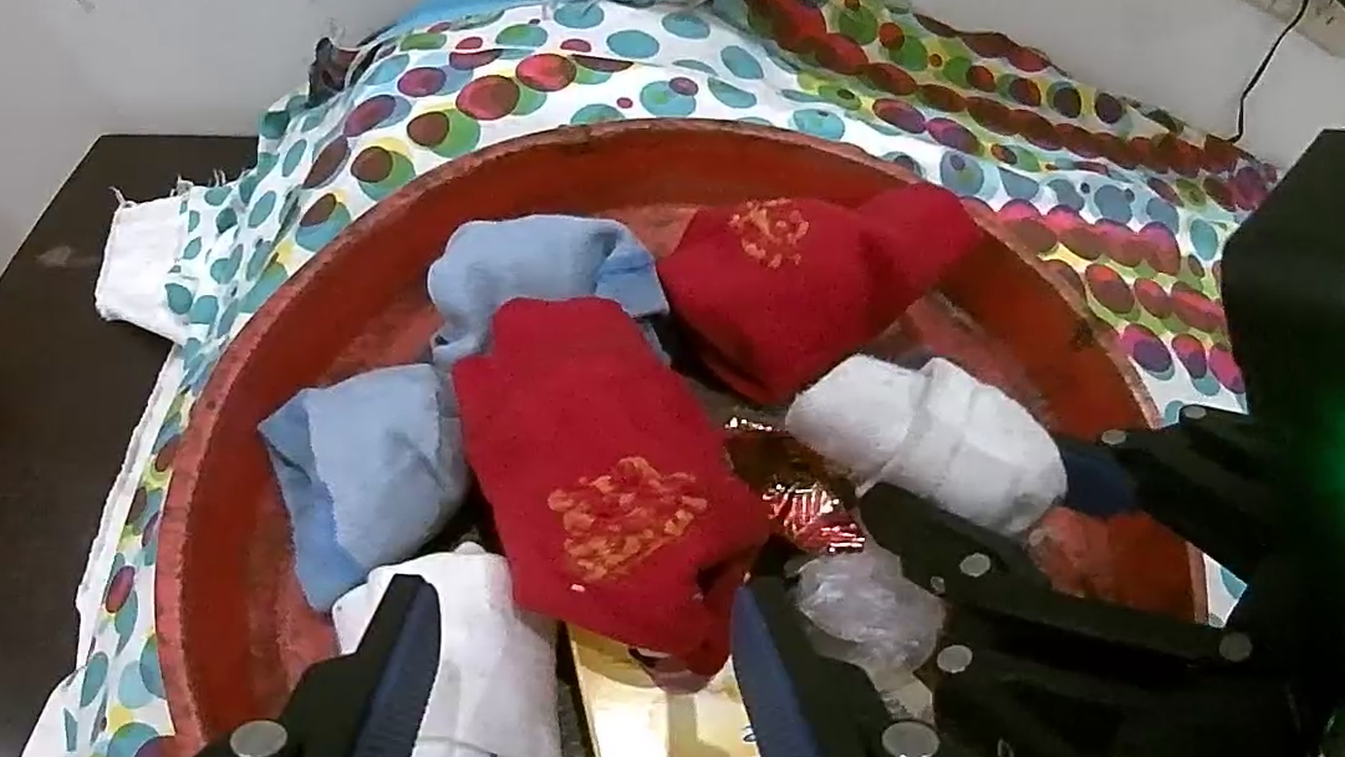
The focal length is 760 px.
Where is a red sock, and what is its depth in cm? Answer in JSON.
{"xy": [627, 519], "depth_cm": 15.8}
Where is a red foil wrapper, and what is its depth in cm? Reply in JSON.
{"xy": [806, 497], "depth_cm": 20.3}
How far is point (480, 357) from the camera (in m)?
0.200
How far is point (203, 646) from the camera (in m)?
0.183
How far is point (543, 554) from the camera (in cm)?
16.3
